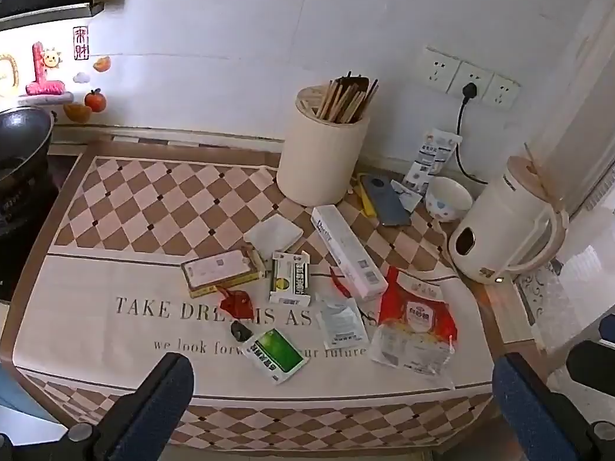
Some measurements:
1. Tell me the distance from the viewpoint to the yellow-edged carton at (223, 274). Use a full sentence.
The camera is separated from the yellow-edged carton at (223, 274) by 42.8 centimeters.
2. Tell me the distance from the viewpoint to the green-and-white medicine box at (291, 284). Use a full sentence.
The camera is separated from the green-and-white medicine box at (291, 284) by 45.8 centimeters.
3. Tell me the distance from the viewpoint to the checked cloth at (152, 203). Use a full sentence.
The camera is separated from the checked cloth at (152, 203) by 47.2 centimeters.
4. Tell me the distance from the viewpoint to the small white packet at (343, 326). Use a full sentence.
The camera is separated from the small white packet at (343, 326) by 44.1 centimeters.
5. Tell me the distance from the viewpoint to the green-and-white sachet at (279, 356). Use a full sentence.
The camera is separated from the green-and-white sachet at (279, 356) by 38.8 centimeters.
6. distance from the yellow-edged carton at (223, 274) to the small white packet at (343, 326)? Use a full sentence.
Taking depth into account, the yellow-edged carton at (223, 274) and the small white packet at (343, 326) are 16.4 centimeters apart.
